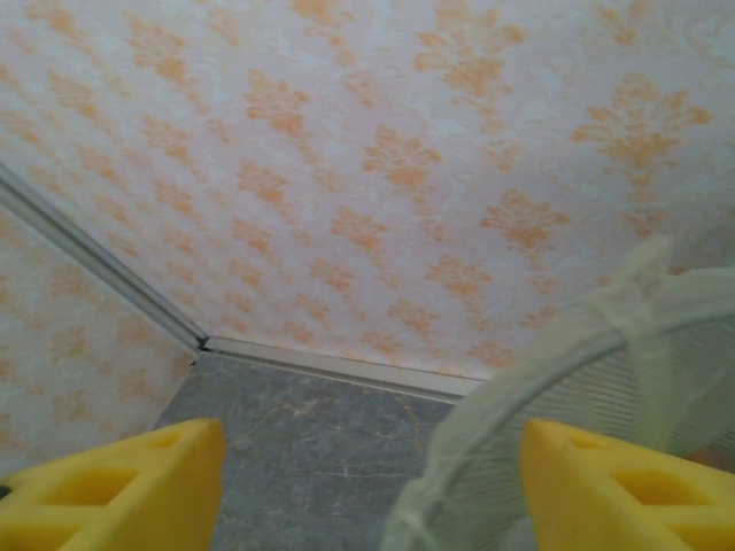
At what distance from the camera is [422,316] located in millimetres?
460

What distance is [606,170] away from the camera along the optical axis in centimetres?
25.0

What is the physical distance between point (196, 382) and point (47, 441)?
215 mm

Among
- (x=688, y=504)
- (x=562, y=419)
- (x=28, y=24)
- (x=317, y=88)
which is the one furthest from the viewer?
(x=28, y=24)

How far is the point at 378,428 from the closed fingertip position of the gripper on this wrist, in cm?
44.2

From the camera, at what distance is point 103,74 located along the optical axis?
1.178 ft

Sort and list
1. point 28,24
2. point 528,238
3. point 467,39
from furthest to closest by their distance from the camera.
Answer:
1. point 28,24
2. point 528,238
3. point 467,39

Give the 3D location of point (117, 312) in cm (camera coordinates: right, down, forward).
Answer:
(-41.2, 6.7, 72.2)

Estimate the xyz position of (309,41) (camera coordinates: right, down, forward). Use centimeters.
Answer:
(-3.7, -13.5, 26.2)

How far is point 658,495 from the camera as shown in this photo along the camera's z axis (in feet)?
0.23

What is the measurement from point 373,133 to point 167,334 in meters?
0.65

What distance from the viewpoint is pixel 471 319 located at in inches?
16.80

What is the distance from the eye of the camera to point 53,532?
58mm

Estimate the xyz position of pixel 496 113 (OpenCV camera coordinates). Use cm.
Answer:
(7.0, -8.9, 25.0)

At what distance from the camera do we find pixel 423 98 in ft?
0.86

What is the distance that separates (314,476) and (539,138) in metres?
0.43

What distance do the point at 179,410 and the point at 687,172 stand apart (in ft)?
2.32

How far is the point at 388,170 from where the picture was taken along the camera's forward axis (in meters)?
0.32

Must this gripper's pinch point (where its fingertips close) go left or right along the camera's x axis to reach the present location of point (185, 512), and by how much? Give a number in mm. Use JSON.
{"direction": "left", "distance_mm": 32}

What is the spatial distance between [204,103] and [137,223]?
29.1 cm

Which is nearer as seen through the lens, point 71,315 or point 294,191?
point 294,191

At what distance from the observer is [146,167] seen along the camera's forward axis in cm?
44.9

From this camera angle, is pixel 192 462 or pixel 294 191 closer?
pixel 192 462

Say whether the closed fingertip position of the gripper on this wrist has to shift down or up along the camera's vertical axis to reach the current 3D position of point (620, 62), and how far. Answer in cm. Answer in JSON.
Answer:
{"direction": "up", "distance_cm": 13.2}

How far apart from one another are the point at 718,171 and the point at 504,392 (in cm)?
17.1

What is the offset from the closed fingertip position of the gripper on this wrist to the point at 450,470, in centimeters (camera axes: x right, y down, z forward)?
(2.6, 3.3, 5.9)

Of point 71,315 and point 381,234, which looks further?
point 71,315
